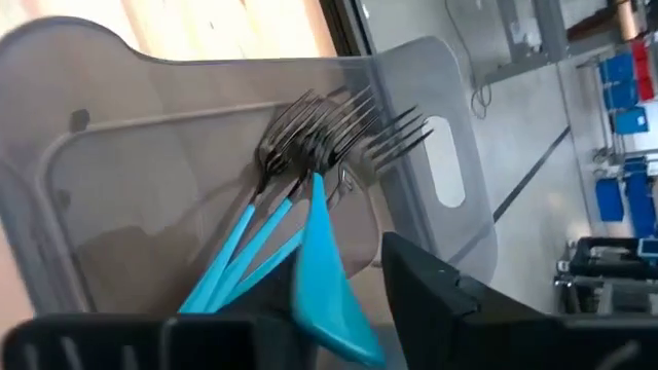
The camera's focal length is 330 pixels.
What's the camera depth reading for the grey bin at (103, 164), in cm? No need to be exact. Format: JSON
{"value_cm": 14}
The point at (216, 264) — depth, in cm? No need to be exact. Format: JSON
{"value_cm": 15}
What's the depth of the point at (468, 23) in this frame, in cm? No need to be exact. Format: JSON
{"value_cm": 229}
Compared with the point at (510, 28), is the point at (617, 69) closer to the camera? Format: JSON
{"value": false}
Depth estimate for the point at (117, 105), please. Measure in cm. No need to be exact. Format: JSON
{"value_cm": 15}
